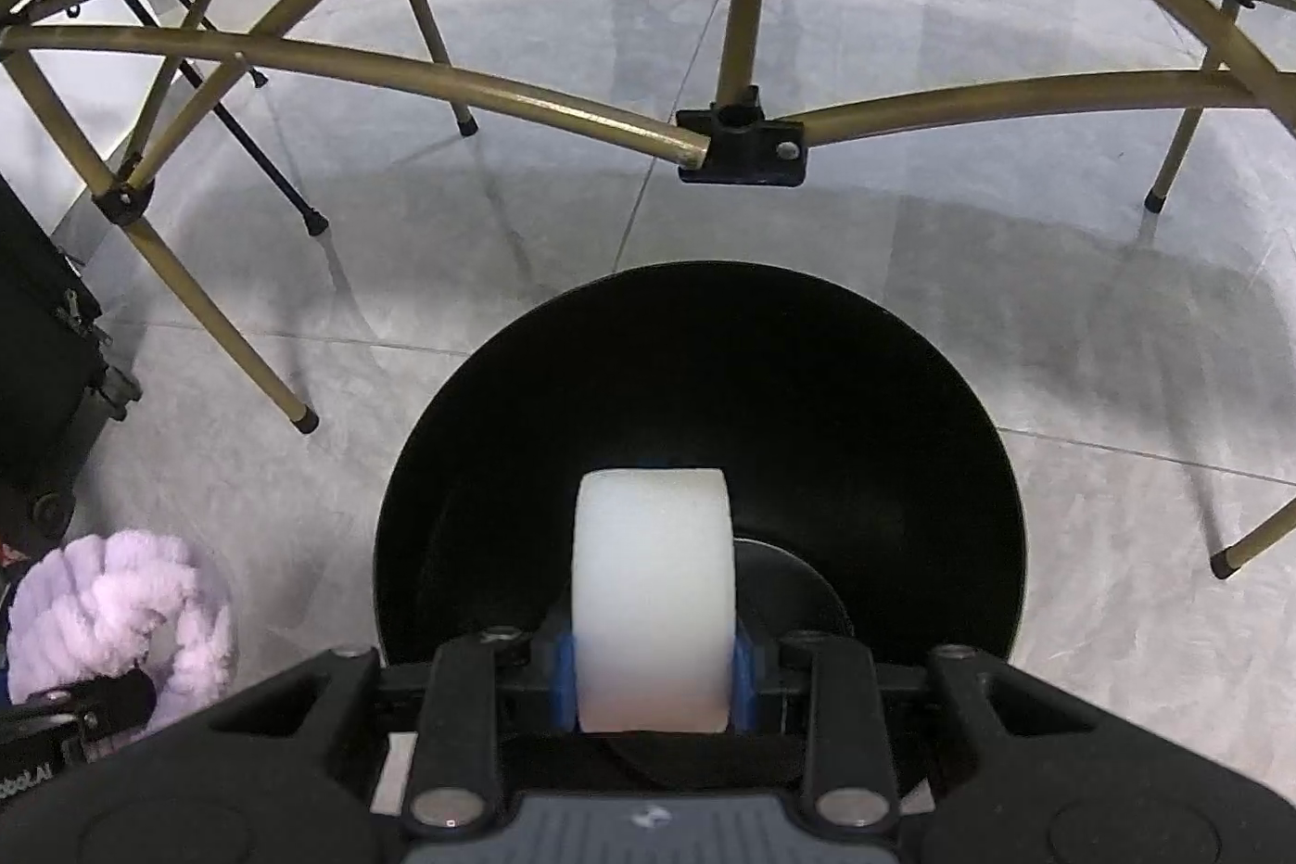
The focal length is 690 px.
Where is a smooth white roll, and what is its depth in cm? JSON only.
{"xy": [654, 533], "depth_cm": 11.9}
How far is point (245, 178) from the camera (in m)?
0.834
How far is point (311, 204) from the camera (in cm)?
76.2
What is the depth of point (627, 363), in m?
0.303
